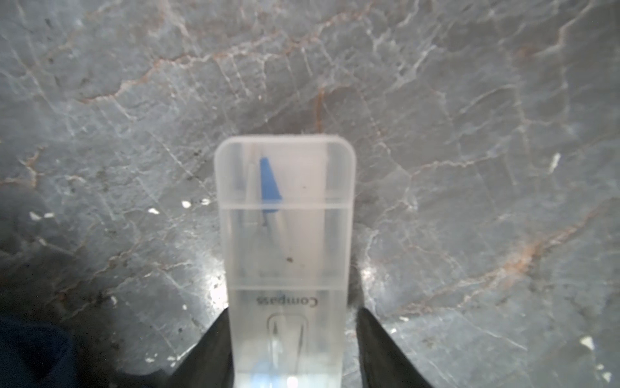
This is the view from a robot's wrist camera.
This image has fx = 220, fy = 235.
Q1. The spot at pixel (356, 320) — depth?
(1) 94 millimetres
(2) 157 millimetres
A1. (1)

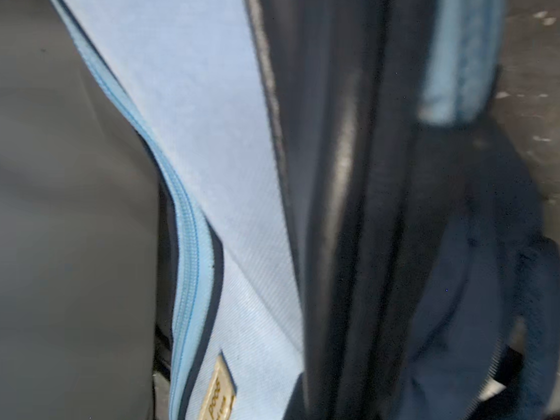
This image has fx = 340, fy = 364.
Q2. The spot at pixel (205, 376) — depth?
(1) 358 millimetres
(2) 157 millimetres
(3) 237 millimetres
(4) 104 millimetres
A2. (2)

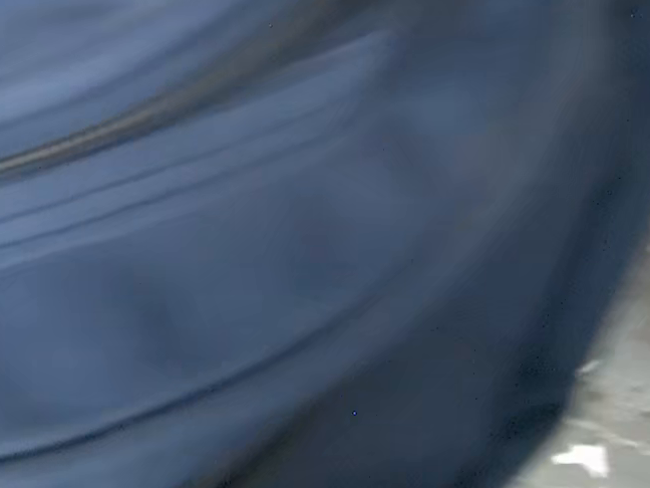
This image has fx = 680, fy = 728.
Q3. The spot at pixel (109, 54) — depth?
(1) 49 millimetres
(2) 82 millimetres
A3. (2)

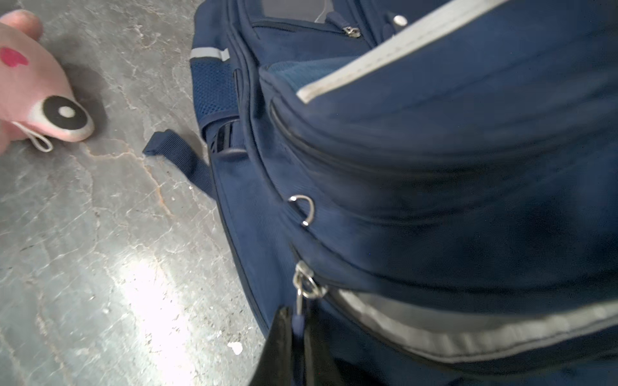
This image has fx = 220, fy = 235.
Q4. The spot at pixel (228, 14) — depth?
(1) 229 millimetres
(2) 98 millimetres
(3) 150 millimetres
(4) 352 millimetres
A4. (1)

